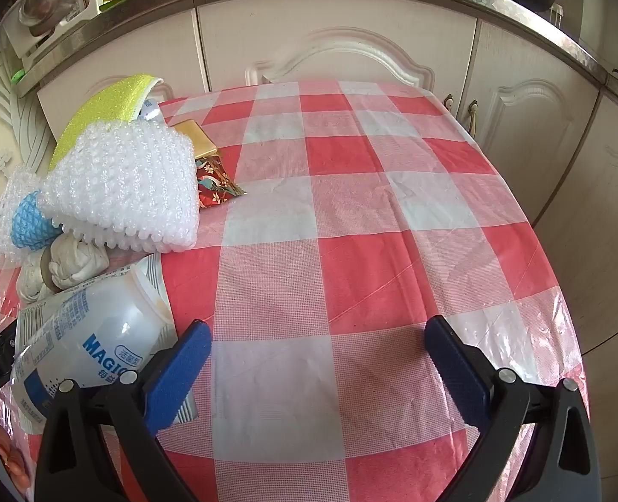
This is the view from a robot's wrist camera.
Q: Depth-wise, the surface at (195,331) or the surface at (293,189): which comes first?
A: the surface at (195,331)
Q: Which sits closer to the camera, the surface at (379,183) or the surface at (326,253), in this frame?
A: the surface at (326,253)
Q: How far away from the viewer does the surface at (263,174) sit?
A: approx. 18.4 centimetres
Q: Tell me the distance from the viewpoint to the surface at (391,263).
A: approx. 13.5 centimetres
Q: For this image, determine the depth of the surface at (472,184).
A: approx. 17.3 centimetres
Q: If you measured straight from the surface at (391,263) to the surface at (263,174) with a ruler, what would you get?
A: approx. 11.2 centimetres
Q: How much distance lies between the surface at (293,189) and the surface at (379,183), point to point?
A: approx. 6.0 centimetres
